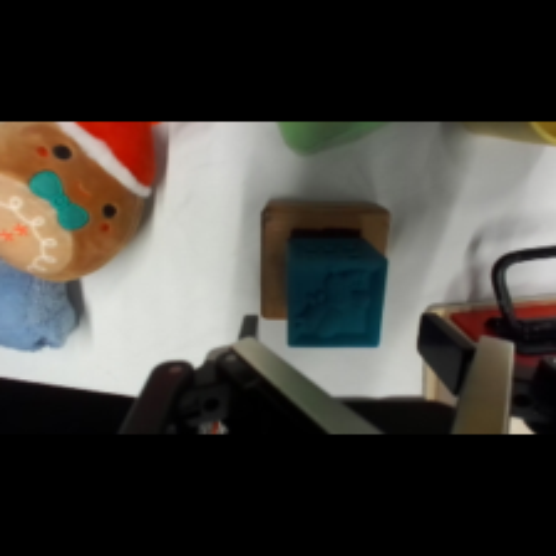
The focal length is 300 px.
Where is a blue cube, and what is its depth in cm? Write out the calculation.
Position in the image: (336, 289)
Edge pixels: (289, 292), (383, 292)
Apparent size = 383 − 289 = 94 px
Physical size ≈ 5.4 cm
Distance = focal length × physical size / apparent size = 300 × 5.4 / 94 = 17.2 cm
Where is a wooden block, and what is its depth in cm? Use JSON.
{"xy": [281, 219], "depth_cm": 20.2}
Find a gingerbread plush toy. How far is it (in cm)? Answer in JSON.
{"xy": [73, 194], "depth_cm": 17.8}
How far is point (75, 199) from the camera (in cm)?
17.9
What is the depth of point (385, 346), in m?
0.28
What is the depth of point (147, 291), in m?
0.27
